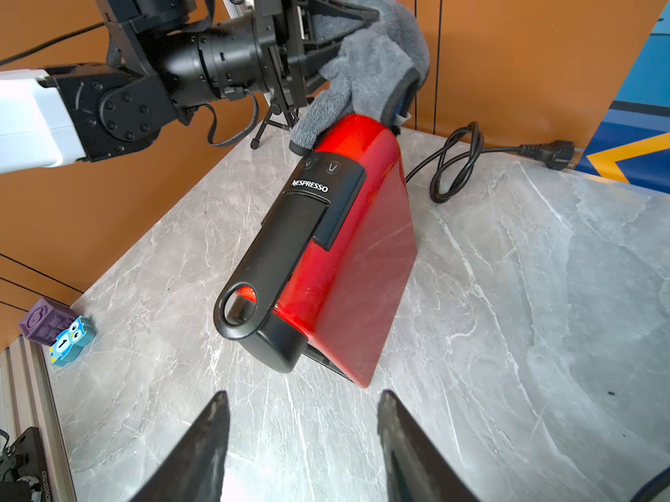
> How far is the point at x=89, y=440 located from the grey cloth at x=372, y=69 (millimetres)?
549 mm
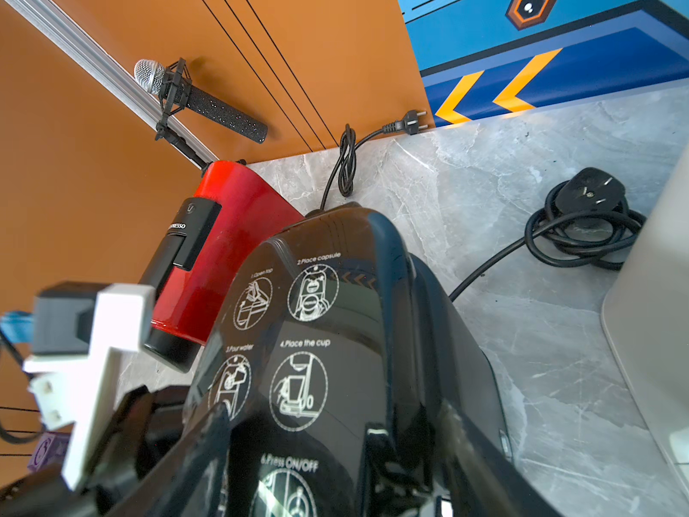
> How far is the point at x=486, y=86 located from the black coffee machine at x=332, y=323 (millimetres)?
448 mm
